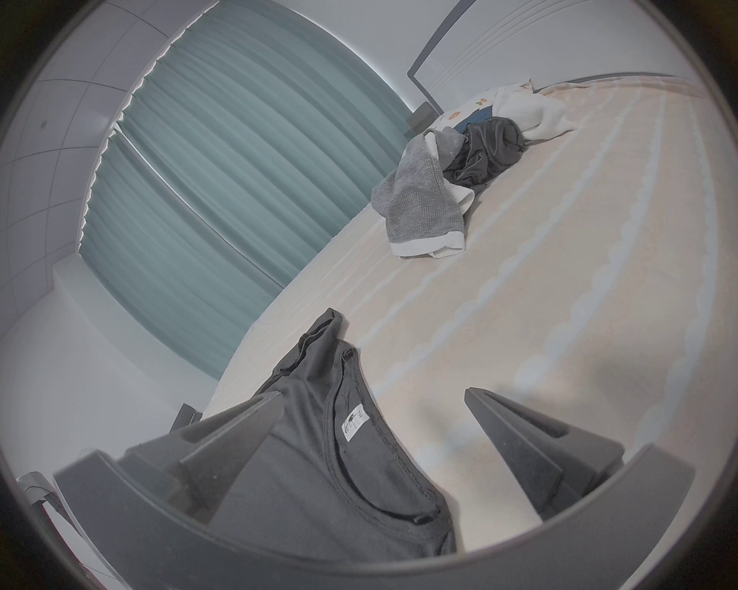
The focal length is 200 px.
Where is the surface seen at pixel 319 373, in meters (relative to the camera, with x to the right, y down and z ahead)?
(-0.063, 0.102, 0.244)

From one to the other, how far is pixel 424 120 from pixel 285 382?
1549mm

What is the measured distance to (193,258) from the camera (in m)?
1.36

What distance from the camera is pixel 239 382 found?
1.861 feet

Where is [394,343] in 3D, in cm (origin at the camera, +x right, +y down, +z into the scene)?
(2.7, 4.9, 20.1)

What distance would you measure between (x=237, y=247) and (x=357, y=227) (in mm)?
1181

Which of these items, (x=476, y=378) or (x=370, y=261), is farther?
(x=370, y=261)

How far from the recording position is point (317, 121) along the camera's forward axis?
1.09 m

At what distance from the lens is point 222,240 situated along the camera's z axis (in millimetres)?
1350

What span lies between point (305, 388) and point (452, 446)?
0.661 feet

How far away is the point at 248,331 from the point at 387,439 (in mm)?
1467

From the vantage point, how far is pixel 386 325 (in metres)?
0.23

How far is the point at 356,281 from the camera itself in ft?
1.28

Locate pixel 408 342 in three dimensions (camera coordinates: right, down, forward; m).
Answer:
(0.039, 0.045, 0.188)

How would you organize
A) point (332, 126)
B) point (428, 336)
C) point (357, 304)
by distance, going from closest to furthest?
1. point (428, 336)
2. point (357, 304)
3. point (332, 126)

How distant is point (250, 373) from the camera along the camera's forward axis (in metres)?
0.53

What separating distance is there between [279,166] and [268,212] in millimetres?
347

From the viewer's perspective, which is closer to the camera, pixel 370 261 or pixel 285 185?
pixel 370 261

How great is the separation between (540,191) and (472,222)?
0.10m

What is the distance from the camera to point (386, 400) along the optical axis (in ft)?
0.52

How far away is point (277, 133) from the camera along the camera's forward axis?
1077mm

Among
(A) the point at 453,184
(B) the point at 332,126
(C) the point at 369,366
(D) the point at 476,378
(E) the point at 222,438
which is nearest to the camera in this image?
(E) the point at 222,438

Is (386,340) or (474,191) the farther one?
(474,191)
